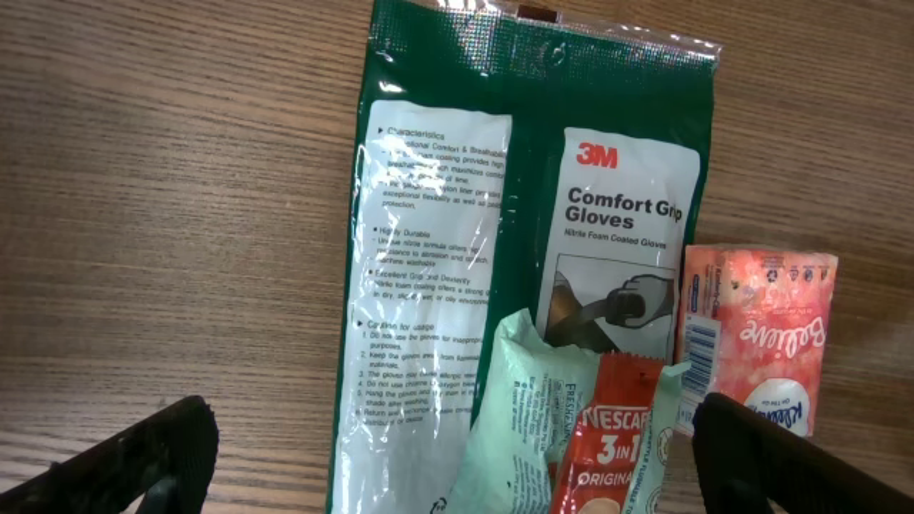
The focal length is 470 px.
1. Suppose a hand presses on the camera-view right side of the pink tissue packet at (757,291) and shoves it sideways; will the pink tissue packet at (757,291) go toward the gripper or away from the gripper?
toward the gripper
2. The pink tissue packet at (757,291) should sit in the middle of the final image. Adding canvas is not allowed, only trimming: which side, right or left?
left
